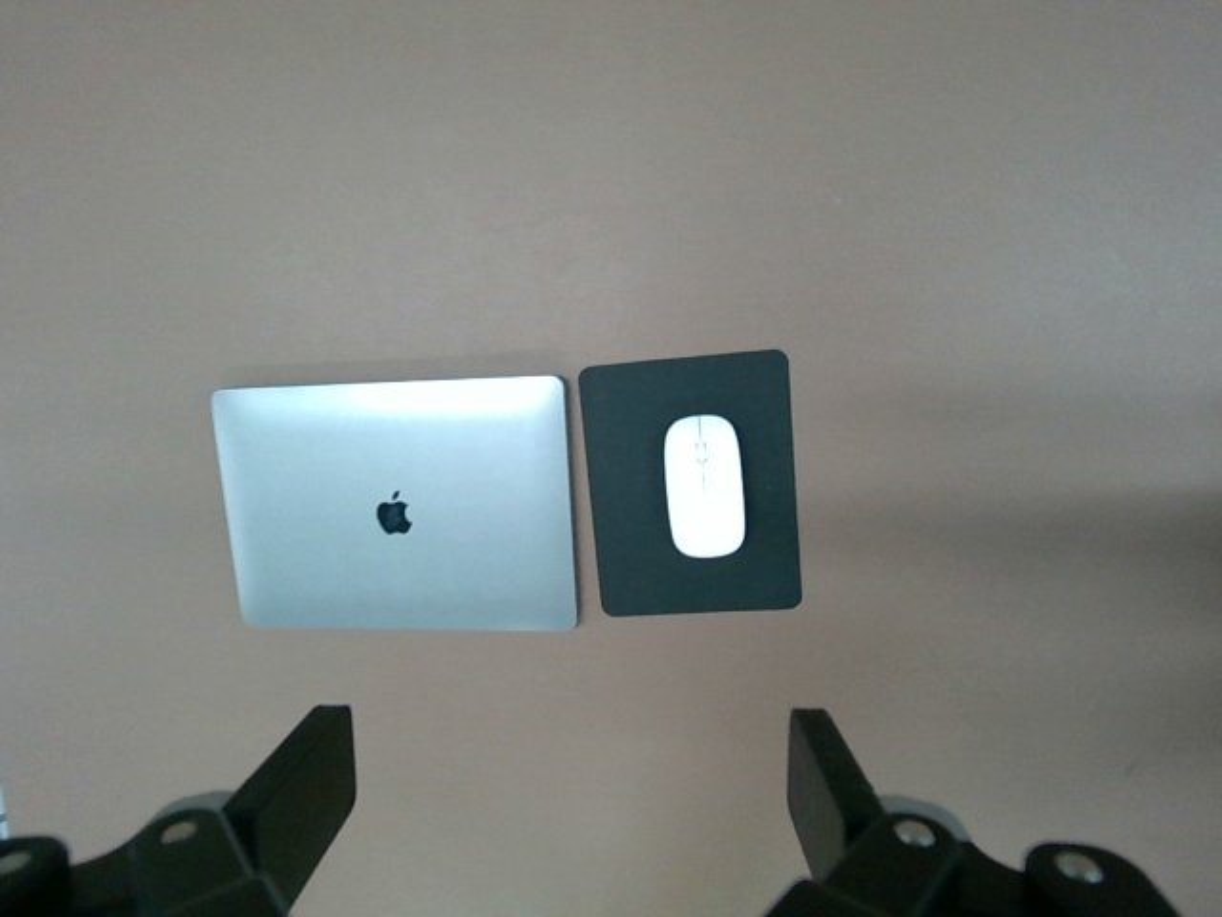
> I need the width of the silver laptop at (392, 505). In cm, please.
Approximately 21.0 cm
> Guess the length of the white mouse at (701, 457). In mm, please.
Approximately 112 mm
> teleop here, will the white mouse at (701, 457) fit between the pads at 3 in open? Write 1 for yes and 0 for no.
1
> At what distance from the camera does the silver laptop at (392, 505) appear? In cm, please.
Approximately 62.0 cm
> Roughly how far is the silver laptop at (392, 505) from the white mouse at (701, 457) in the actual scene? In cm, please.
Approximately 26.1 cm
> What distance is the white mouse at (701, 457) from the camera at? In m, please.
Approximately 0.569 m
